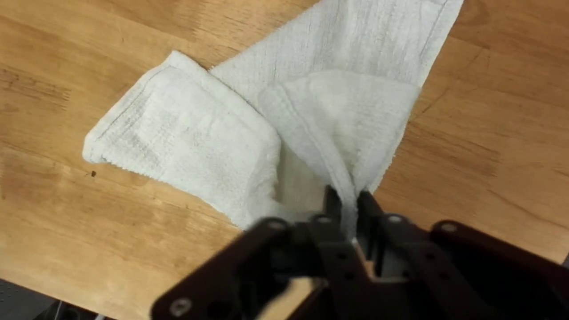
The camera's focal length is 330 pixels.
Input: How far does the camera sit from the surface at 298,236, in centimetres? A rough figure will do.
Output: about 12 cm
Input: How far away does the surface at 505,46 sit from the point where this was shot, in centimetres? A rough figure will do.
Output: about 28 cm
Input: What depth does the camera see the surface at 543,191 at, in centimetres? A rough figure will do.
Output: about 30 cm
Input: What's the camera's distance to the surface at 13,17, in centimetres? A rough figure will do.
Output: about 30 cm
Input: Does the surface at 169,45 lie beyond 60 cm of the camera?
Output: no
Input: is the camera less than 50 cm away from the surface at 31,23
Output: yes
